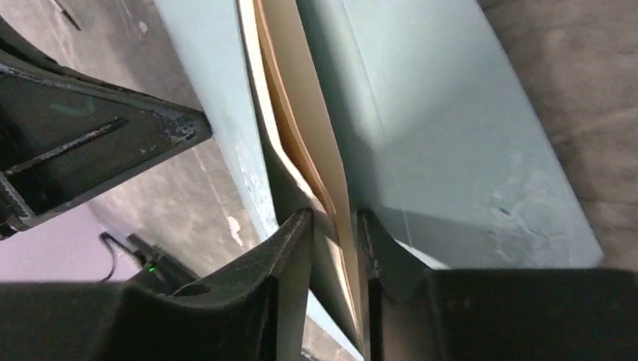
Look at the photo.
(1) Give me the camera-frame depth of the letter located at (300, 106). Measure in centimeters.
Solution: 12.1cm
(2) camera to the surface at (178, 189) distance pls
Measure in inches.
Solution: 12.0in
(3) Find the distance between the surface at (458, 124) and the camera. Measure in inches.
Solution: 3.8in
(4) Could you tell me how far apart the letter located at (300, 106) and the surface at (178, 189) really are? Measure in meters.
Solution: 0.212m
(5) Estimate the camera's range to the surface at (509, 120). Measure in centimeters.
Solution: 8.7cm
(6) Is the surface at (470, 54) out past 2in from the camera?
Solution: yes
